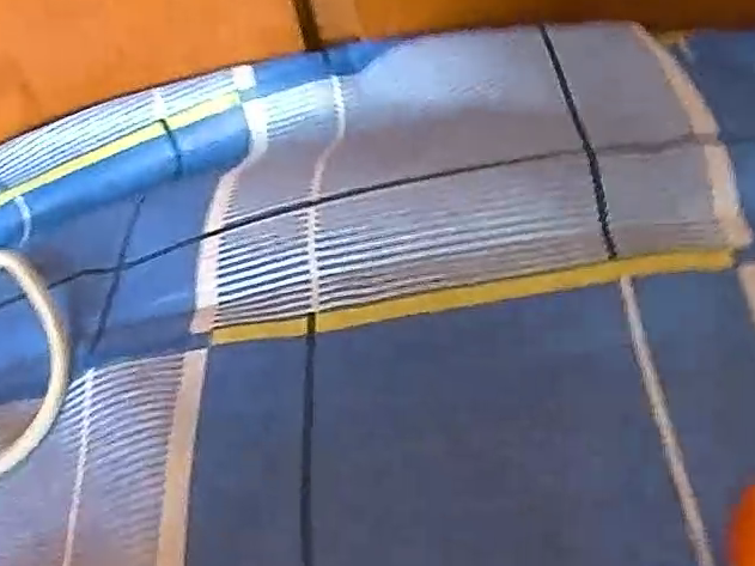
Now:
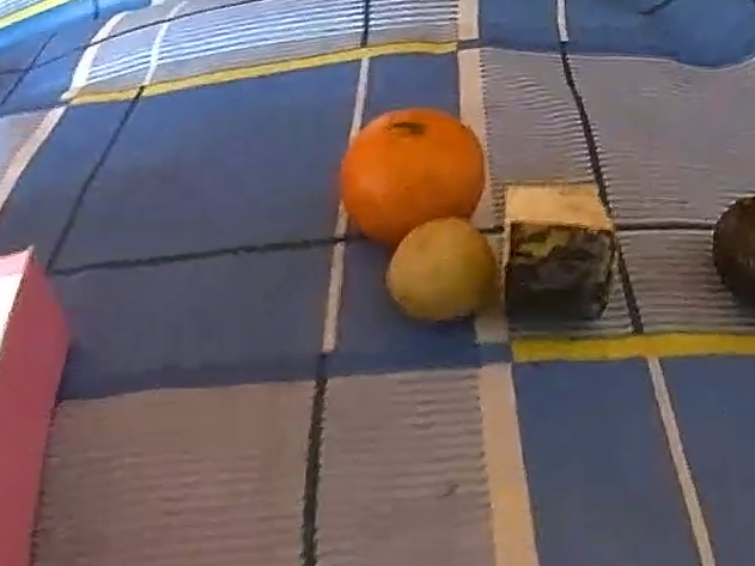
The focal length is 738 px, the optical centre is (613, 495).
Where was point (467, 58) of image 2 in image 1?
[754, 279]
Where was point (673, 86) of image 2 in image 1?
out of view
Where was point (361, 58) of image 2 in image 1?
[618, 278]
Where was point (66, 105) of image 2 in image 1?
[206, 346]
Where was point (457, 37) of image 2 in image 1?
[727, 243]
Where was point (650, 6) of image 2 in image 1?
out of view
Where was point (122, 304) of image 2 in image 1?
out of view
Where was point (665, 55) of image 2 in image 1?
out of view
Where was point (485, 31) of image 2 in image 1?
out of view
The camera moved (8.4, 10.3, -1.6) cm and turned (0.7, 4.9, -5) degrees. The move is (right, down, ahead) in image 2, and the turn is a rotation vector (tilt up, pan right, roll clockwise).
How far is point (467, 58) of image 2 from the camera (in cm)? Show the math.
In image 1: (754, 279)
Lens distortion: too large to triangulate
Depth by eye ≈ 23.9 cm
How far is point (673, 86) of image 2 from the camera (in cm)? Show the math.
In image 1: out of view, so can't triangulate
Depth by eye ≈ 24.8 cm
